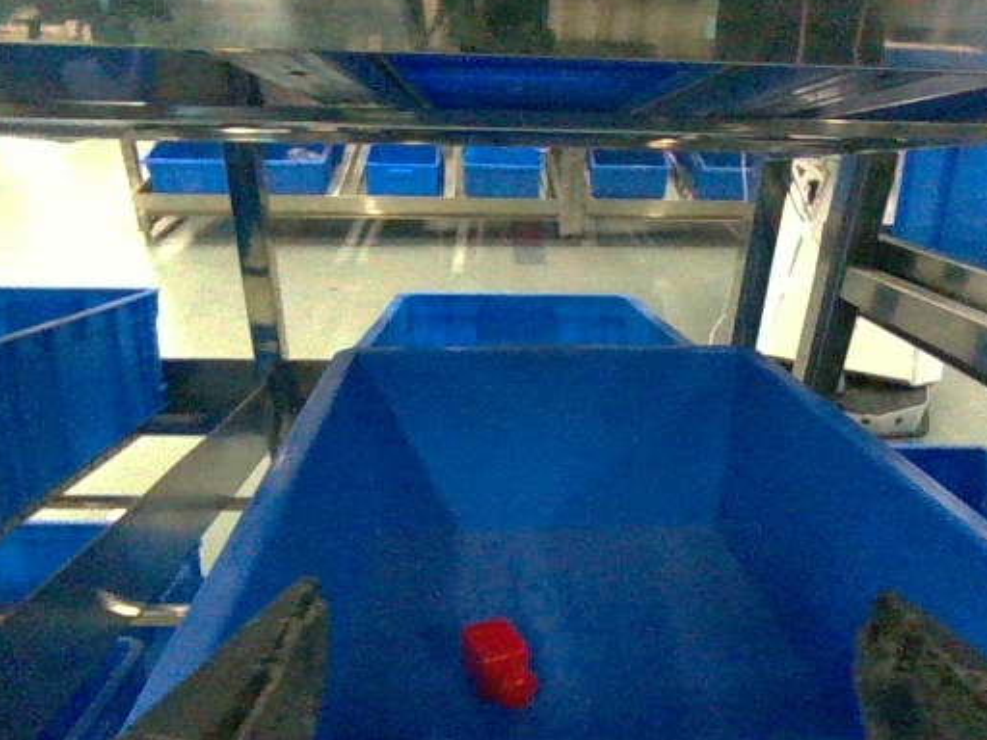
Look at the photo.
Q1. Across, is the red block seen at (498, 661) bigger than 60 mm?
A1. no

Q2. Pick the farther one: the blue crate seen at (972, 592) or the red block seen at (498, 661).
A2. the red block

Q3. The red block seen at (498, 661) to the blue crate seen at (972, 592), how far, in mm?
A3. 263 mm

